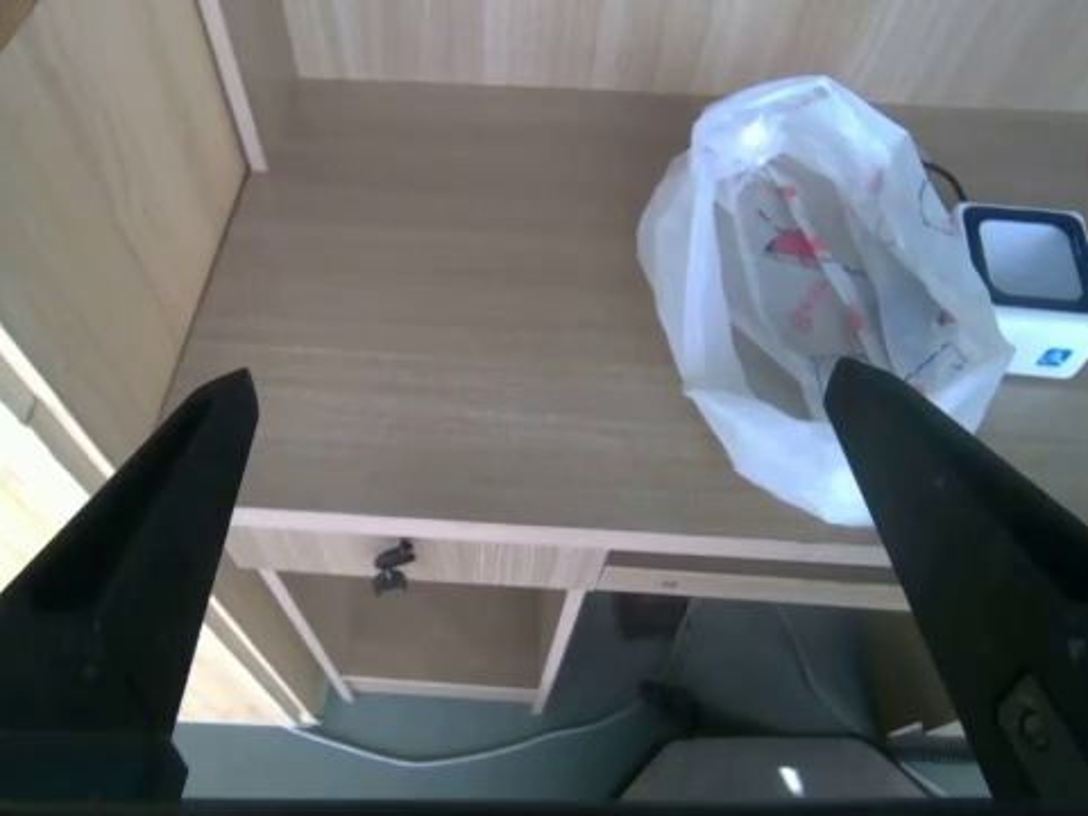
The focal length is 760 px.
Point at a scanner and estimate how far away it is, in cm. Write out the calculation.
Position in the image: (1034, 284)
Edge pixels: (1018, 209), (1070, 378)
Span in the image = √((1070 - 1018)² + (378 - 209)²) = 177 px
Physical span ≈ 12.3 cm
Depth = focal length × physical span / span in the image = 760 × 12.3 / 177 = 52.8 cm
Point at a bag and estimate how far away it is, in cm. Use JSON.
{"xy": [821, 270], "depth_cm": 57.0}
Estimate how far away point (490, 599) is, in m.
1.041
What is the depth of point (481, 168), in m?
0.650
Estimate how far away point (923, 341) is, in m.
0.485
